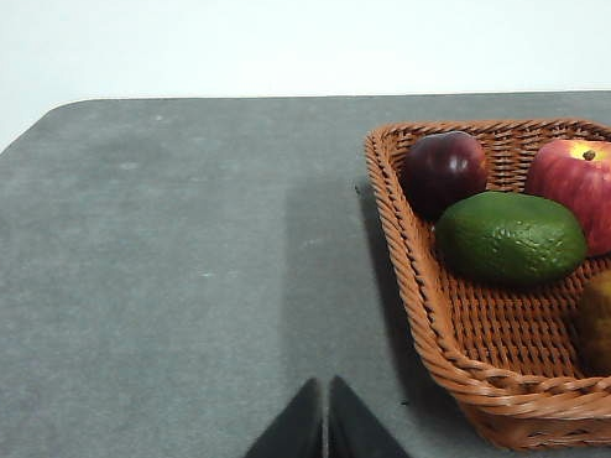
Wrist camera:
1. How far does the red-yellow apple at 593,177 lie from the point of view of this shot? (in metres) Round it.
0.33 m
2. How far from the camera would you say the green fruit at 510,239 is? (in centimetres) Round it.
31 cm
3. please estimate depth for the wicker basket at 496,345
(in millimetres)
297 mm
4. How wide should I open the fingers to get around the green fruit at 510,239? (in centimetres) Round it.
5 cm
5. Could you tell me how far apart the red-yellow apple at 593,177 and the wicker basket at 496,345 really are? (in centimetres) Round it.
12 cm
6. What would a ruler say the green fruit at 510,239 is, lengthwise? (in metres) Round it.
0.08 m
